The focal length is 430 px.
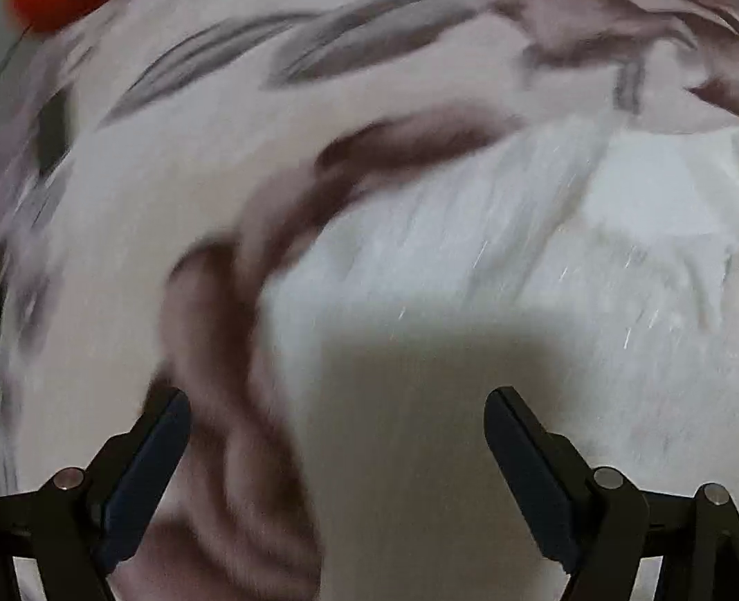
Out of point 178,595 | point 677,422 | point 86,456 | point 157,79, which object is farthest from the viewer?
point 157,79

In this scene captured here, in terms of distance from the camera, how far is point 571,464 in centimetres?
8.1

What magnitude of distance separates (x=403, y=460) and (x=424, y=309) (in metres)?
0.08

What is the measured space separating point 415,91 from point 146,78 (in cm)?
27.8

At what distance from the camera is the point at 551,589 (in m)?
0.18

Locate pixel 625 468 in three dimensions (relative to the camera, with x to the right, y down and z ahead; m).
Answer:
(0.129, 0.085, 0.174)

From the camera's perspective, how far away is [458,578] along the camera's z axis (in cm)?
18.8

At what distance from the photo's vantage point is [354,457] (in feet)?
0.71

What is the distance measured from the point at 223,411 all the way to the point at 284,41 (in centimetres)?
29.9

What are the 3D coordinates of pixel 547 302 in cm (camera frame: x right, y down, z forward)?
(9.1, 0.2, 20.5)

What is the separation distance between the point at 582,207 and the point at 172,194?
0.28m

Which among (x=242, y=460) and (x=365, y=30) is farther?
(x=365, y=30)

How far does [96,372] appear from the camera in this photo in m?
0.27

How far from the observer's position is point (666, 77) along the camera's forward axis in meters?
0.24

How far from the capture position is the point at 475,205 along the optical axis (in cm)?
21.0

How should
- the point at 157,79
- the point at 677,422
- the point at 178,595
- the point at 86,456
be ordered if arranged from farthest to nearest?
the point at 157,79
the point at 86,456
the point at 178,595
the point at 677,422

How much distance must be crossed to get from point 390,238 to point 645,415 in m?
0.16

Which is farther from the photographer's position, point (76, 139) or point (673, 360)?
point (76, 139)

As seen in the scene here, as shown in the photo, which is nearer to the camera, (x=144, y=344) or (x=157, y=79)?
(x=144, y=344)

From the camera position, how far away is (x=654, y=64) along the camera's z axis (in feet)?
0.80

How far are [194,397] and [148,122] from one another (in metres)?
0.25

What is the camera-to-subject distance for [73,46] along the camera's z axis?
43.2 cm

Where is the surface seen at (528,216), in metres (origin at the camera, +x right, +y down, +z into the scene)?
(0.086, -0.044, 0.216)
